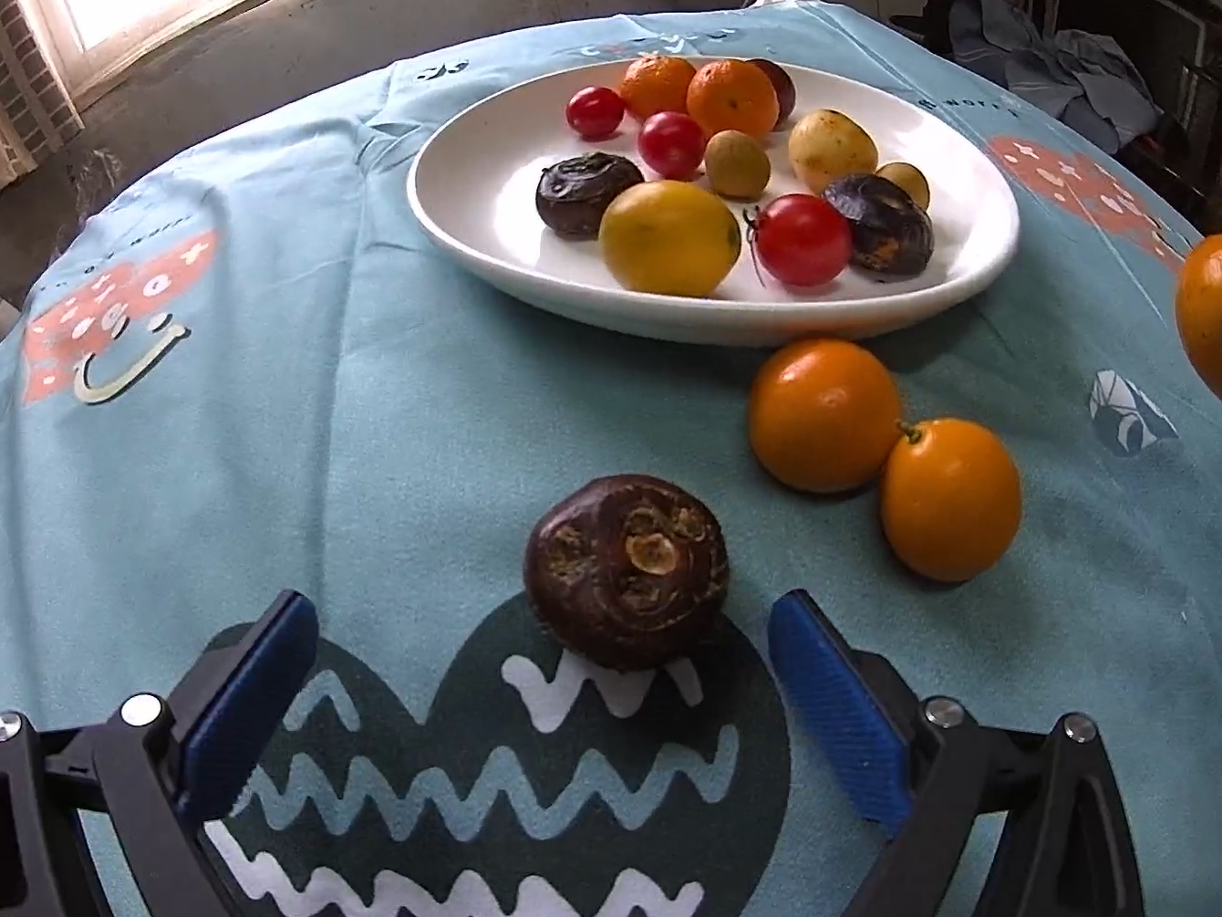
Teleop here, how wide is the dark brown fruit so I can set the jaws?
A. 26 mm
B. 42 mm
B
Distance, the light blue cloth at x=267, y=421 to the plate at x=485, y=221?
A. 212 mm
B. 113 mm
B
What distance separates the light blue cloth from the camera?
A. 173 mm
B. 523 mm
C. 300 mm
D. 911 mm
A
